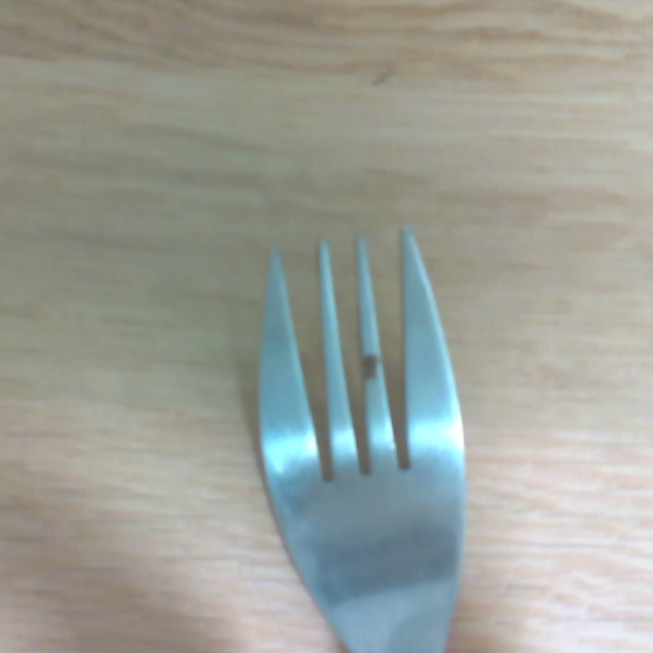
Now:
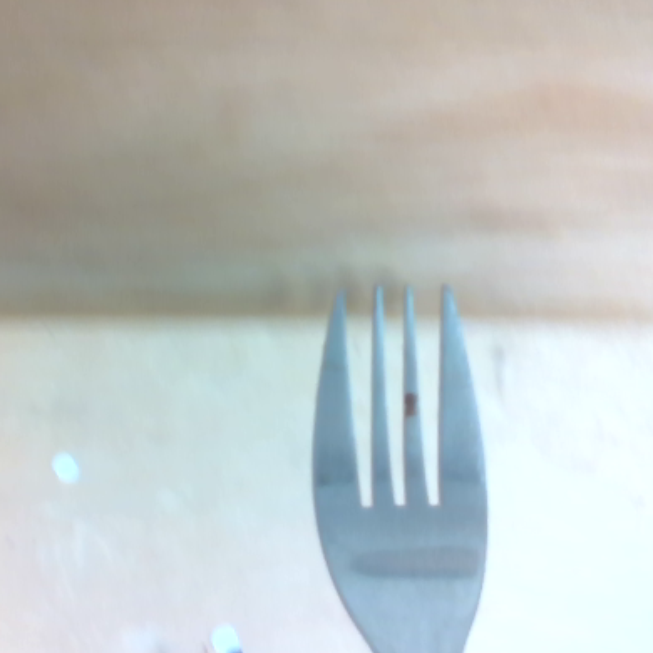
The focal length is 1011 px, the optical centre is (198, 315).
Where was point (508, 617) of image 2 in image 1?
out of view
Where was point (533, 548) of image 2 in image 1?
out of view
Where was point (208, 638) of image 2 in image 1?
out of view
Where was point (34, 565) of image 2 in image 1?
out of view
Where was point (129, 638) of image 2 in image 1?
out of view
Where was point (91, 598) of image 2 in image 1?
out of view
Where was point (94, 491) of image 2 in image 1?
out of view
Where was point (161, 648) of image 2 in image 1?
out of view
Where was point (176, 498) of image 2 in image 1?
out of view
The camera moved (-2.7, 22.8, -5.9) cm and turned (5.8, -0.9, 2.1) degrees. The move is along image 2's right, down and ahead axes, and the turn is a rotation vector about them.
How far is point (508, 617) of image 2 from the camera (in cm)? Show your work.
In image 1: out of view, so can't triangulate
Estimated depth: about 35.4 cm
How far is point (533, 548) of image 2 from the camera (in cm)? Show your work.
In image 1: out of view, so can't triangulate
Estimated depth: about 35.7 cm
